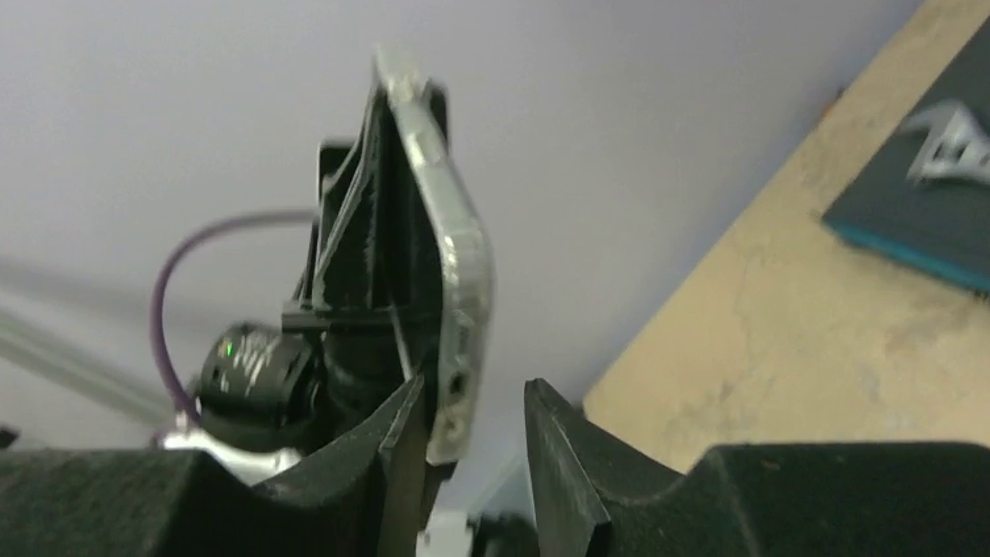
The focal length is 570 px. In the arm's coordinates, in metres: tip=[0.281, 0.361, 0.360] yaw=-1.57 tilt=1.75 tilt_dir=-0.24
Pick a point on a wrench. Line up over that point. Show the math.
Wrench: pixel (964, 149)
Going straight down, the gripper lands: below the picture
Offset right in the picture ≈ 0.172 m
Offset up in the picture ≈ 0.260 m
Picture right, in the arm's axes = (cos(yaw), sin(yaw)) = (cos(-1.57), sin(-1.57)) = (0.001, -1.000)
Picture up, in the arm's axes = (-sin(yaw), cos(yaw)) = (1.000, 0.001)
Move = offset right × picture right + offset up × picture up = 0.172 × (0.001, -1.000) + 0.260 × (1.000, 0.001) = (0.260, -0.172) m
New position = tip + move = (0.281, 0.361) + (0.260, -0.172) = (0.541, 0.189) m
Length of the move = √(0.260² + (-0.172)²) = 0.312 m
Lined up before moving (within 0.02 m)? 0.312 ≥ 0.02, so no
